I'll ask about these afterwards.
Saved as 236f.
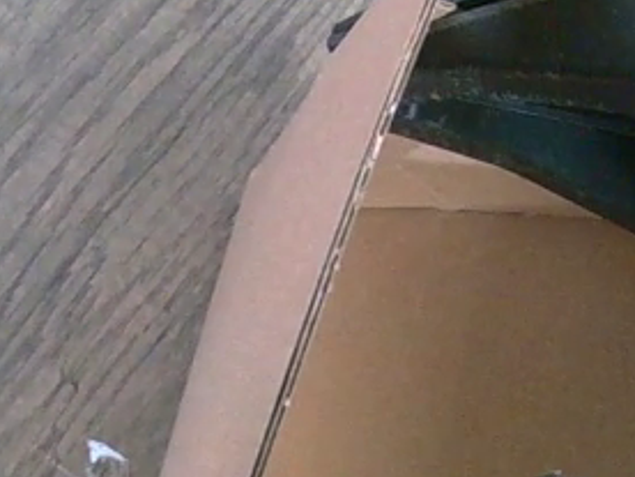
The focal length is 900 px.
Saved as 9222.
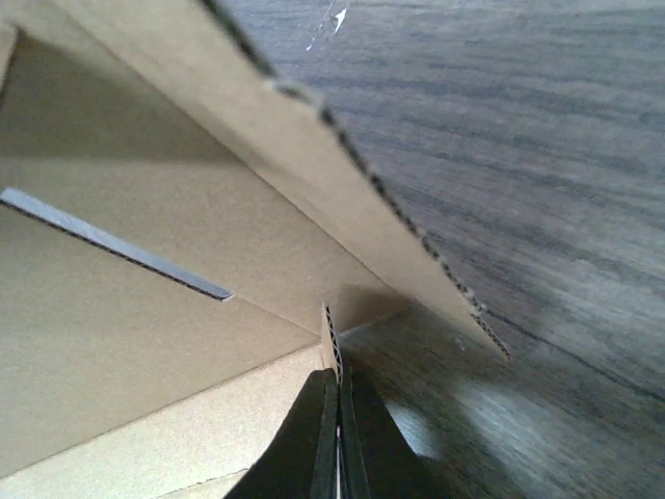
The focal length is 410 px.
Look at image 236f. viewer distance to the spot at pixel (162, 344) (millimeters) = 268
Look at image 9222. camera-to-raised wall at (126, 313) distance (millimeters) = 93
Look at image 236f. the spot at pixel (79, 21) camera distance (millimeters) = 283
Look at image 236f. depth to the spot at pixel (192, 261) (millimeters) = 273
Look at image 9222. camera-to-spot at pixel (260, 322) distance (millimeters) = 109
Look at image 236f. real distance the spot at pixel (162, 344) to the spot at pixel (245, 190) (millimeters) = 52
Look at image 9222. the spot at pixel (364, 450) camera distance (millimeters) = 61
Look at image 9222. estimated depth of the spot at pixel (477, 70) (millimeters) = 129
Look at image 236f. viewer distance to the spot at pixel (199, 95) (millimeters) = 282
